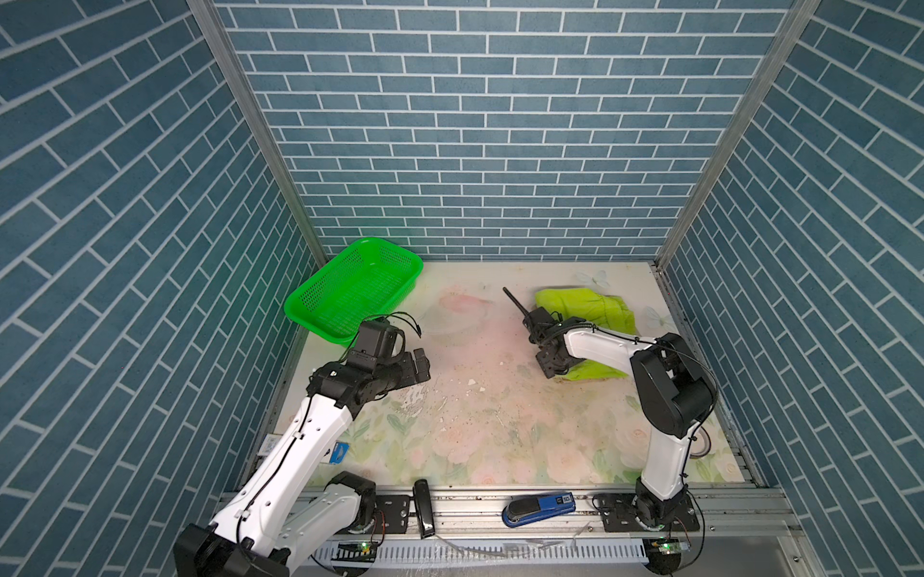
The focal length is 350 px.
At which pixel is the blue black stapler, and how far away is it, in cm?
(523, 509), 71.2 cm
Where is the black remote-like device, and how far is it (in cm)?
(422, 497), 75.0 cm
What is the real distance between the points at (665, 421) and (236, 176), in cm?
101.7
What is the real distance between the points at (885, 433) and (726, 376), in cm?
37.8
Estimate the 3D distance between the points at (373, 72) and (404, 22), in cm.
13.0
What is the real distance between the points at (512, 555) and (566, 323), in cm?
47.9
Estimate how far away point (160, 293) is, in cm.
62.8
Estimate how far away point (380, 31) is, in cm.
76.7
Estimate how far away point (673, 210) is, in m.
1.123
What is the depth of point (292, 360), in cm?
105.8
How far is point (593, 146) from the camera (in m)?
0.963
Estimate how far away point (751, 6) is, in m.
0.735
